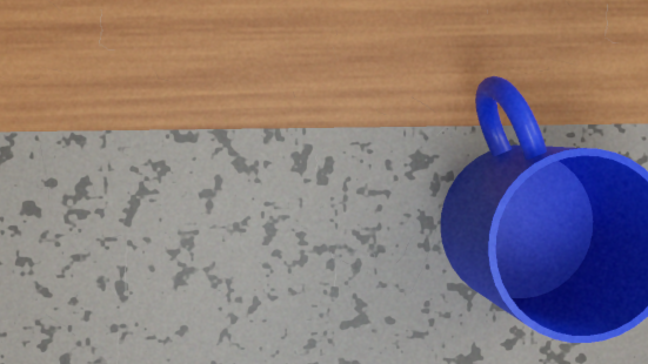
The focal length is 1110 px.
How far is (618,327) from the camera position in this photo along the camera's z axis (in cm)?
45.3

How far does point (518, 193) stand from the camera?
55.0cm

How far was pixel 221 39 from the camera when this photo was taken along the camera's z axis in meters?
0.54

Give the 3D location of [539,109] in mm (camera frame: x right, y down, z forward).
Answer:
(108, -36, 555)

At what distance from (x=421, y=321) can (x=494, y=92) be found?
0.448 ft

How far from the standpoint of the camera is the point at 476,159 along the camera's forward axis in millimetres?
547

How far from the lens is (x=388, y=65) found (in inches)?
21.58

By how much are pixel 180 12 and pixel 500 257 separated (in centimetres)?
19.8

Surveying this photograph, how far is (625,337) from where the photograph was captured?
0.56 metres

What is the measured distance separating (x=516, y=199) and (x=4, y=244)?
25.1 cm

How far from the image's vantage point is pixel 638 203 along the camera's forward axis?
482mm

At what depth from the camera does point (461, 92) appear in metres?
0.55

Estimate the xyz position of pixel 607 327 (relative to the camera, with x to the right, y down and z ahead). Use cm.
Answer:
(11.8, 6.1, 45.9)

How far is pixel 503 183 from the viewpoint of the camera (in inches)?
17.99

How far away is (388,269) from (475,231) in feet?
0.29

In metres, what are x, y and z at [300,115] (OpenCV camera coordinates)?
(-0.012, -0.033, 0.546)
